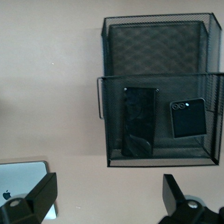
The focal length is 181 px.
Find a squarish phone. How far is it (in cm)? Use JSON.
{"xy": [187, 117], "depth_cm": 38.0}
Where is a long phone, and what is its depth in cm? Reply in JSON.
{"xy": [138, 121], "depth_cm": 39.1}
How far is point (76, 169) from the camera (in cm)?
57.9
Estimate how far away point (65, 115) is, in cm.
54.2
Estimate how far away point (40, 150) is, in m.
0.57
